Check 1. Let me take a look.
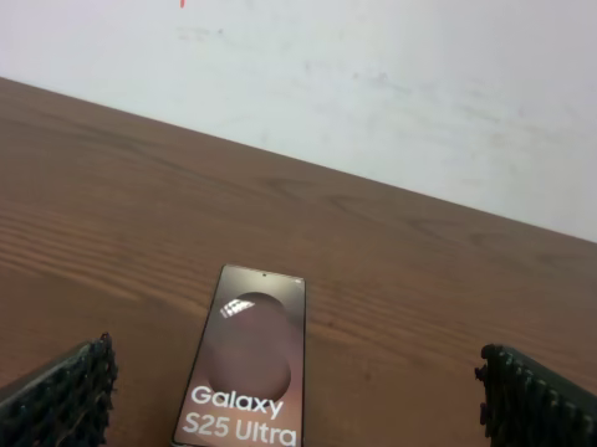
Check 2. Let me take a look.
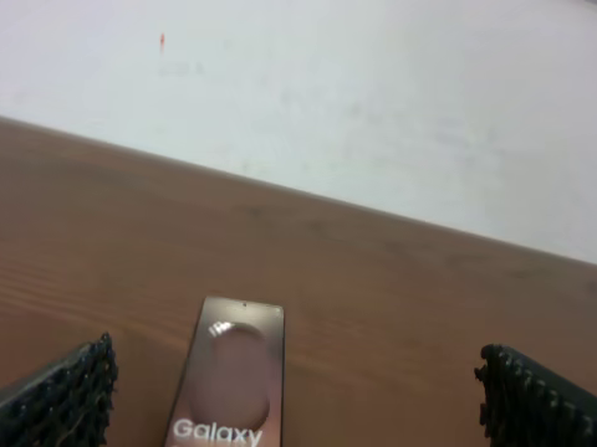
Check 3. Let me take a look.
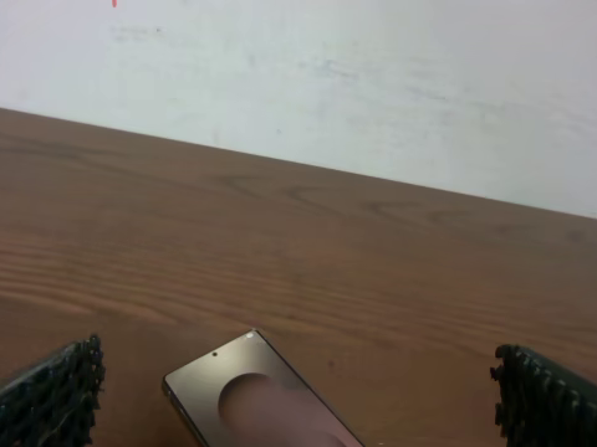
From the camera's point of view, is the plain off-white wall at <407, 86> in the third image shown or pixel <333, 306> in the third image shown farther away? The plain off-white wall at <407, 86> in the third image shown
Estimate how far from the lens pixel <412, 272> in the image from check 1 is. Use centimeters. 44.3 cm
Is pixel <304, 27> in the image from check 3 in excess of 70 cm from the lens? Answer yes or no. No
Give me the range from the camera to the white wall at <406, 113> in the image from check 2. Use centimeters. 57.7 cm
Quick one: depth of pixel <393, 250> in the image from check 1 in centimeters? 47.0 cm
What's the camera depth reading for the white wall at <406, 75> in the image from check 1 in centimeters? 54.5 cm
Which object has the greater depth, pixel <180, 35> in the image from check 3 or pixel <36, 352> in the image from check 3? Pixel <180, 35> in the image from check 3
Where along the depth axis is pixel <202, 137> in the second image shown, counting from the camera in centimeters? 60.3 cm
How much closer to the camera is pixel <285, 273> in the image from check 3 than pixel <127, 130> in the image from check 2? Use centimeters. 21.3 cm
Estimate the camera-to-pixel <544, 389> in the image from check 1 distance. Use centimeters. 7.2 cm
